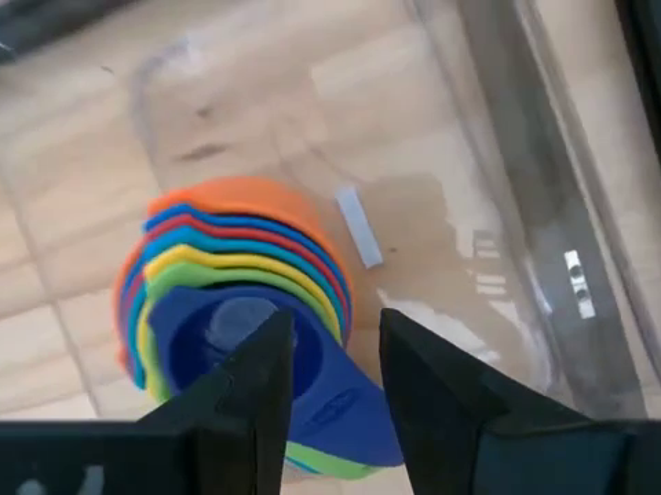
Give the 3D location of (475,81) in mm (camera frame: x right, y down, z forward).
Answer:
(64, -74, 203)

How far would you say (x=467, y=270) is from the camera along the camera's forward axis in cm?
21.1

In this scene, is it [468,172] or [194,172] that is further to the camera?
[194,172]

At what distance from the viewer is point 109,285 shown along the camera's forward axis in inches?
9.53

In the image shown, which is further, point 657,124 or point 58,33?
point 58,33

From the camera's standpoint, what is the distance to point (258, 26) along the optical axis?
0.709 ft

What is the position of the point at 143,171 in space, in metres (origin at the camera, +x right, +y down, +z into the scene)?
(-0.100, -0.041, 0.233)

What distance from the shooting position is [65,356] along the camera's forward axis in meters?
0.250

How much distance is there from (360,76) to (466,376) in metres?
0.171

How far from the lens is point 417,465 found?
8.4 cm

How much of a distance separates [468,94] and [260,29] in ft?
0.339

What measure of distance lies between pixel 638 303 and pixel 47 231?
0.984 ft

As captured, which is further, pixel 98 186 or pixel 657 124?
pixel 98 186

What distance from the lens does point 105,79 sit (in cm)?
23.1

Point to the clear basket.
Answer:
(508, 179)

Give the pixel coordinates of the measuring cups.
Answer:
(233, 303)

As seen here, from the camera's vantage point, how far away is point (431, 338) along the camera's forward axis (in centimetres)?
8.9

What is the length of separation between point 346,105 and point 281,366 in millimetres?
161

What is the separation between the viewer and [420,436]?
8.1 centimetres
